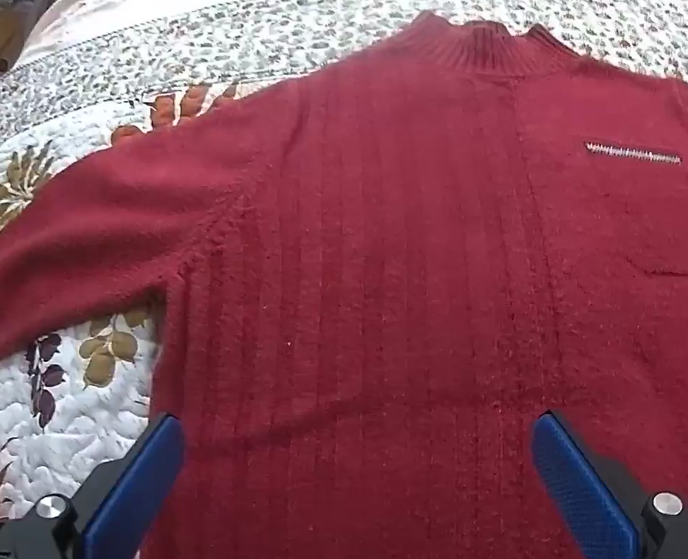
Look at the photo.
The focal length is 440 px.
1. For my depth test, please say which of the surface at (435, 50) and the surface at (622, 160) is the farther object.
The surface at (435, 50)
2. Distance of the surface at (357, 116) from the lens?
30 cm
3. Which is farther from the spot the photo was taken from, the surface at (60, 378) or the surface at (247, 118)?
The surface at (247, 118)
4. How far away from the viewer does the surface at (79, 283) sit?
27 cm
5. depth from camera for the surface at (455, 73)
31 cm
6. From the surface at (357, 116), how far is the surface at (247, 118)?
9 cm
